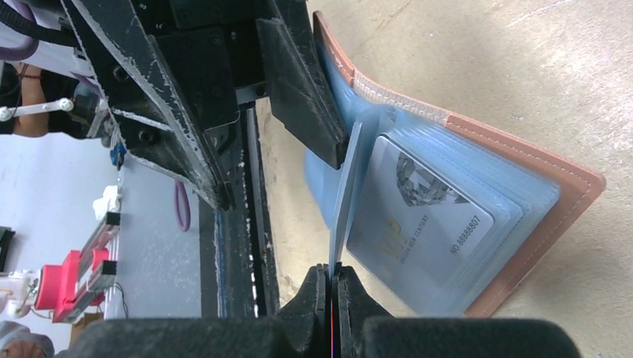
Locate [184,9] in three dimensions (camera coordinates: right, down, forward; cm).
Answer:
(-6.0, -7.7, 17.4)

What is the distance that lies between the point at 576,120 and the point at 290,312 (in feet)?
0.536

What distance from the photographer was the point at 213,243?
438mm

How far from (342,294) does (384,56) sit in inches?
8.71

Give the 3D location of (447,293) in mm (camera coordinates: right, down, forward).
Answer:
(53, 46, 144)

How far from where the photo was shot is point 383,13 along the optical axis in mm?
292

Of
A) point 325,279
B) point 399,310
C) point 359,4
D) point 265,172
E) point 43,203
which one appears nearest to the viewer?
point 325,279

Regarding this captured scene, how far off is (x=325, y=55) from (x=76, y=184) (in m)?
2.787

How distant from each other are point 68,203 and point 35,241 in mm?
278

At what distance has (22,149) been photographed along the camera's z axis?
2.505 meters

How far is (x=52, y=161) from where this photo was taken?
2506mm

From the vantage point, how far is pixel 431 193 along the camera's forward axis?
0.446 feet

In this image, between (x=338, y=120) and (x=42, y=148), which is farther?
(x=42, y=148)

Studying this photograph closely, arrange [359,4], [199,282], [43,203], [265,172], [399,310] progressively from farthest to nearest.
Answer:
[43,203], [199,282], [265,172], [359,4], [399,310]

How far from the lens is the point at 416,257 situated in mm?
151

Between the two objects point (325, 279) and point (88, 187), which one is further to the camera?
point (88, 187)

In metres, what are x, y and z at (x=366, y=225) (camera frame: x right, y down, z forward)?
(0.023, 0.021, 0.167)

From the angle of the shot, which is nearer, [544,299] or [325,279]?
[325,279]

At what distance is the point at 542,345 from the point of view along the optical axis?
30 millimetres

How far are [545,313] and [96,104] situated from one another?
5.867 ft

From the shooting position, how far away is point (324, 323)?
0.082 m

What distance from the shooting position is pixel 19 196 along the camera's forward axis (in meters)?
2.383

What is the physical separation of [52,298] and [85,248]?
14.8 cm
